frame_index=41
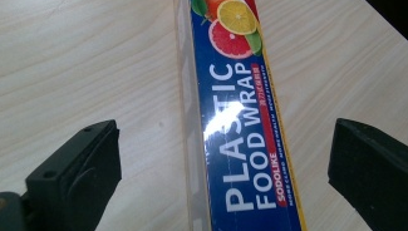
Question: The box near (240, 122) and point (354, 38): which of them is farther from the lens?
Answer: Between the box near (240, 122) and point (354, 38), the greater distance from the camera belongs to point (354, 38).

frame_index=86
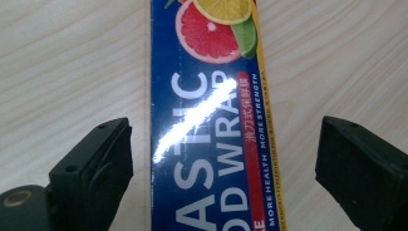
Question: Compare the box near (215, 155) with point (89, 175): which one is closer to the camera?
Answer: Of the box near (215, 155) and point (89, 175), nearest the camera position is point (89, 175).

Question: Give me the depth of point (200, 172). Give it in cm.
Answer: The picture puts point (200, 172) at a depth of 9.4 cm.

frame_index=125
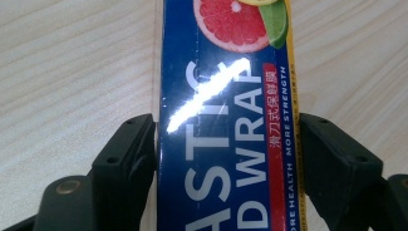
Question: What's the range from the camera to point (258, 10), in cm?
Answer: Point (258, 10) appears at a camera distance of 9.2 cm.

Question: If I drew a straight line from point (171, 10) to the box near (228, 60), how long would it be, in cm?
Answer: A straight line from point (171, 10) to the box near (228, 60) would be 2.5 cm long.

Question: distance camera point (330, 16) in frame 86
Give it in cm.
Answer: From where the picture was taken, point (330, 16) in frame 86 is about 20.8 cm away.

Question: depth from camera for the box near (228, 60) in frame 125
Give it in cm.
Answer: Seen from the camera, the box near (228, 60) in frame 125 lies at a depth of 8.7 cm.

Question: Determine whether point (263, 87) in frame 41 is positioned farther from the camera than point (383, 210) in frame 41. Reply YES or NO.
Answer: YES.

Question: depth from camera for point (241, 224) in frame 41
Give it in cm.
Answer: From where the picture was taken, point (241, 224) in frame 41 is about 12.8 cm away.

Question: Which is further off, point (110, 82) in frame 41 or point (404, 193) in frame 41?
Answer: When point (110, 82) in frame 41 and point (404, 193) in frame 41 are compared by camera distance, the farther is point (110, 82) in frame 41.

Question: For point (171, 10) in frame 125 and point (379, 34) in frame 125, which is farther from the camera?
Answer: Of the pair point (171, 10) in frame 125 and point (379, 34) in frame 125, the one farther out is point (379, 34) in frame 125.

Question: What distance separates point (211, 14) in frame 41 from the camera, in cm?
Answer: Along the camera's viewing axis, point (211, 14) in frame 41 is 17.4 cm out.

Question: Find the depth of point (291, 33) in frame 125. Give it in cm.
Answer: The distance from the camera to point (291, 33) in frame 125 is 8.8 cm.

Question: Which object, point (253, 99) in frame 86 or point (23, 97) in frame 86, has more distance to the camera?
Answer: Of the two, point (253, 99) in frame 86 and point (23, 97) in frame 86, the farther is point (23, 97) in frame 86.

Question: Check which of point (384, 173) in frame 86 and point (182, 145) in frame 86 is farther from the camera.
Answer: Of point (384, 173) in frame 86 and point (182, 145) in frame 86, the more remote from the camera is point (182, 145) in frame 86.

